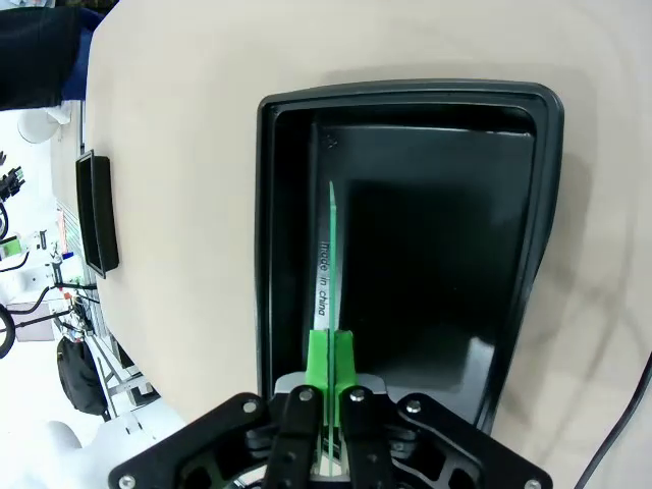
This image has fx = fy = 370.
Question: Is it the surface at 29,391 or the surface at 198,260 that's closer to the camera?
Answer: the surface at 198,260

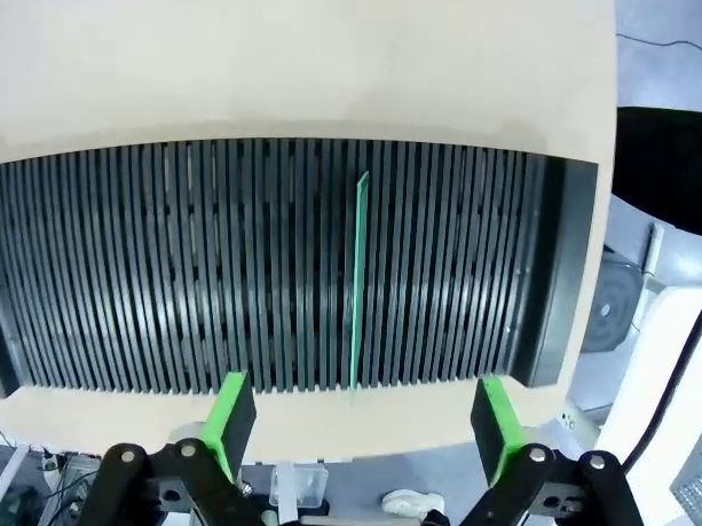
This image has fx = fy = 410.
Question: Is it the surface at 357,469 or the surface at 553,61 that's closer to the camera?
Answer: the surface at 553,61

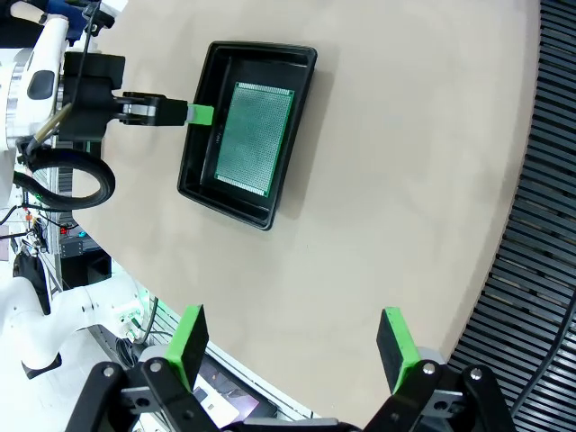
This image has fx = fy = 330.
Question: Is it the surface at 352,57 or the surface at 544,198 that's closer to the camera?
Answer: the surface at 544,198

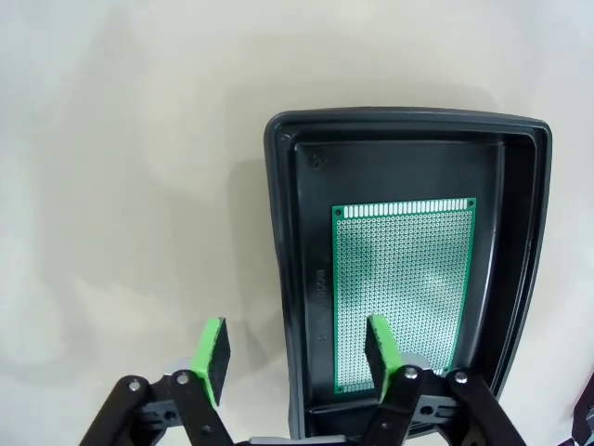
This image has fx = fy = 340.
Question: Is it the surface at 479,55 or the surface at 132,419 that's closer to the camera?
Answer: the surface at 132,419

